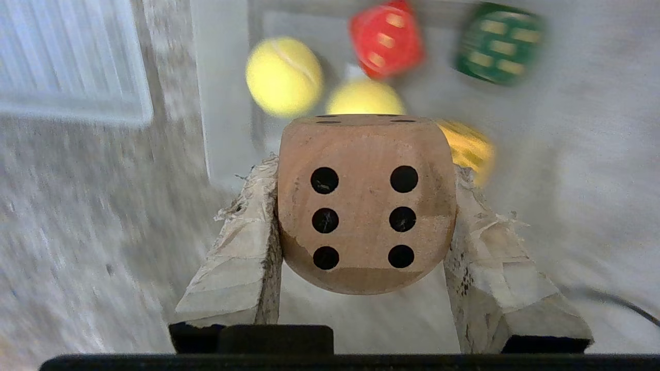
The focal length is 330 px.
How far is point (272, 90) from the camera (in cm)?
29.5
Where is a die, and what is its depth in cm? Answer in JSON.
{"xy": [383, 29], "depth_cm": 26.0}
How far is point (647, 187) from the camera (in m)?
0.309
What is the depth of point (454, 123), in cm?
31.6
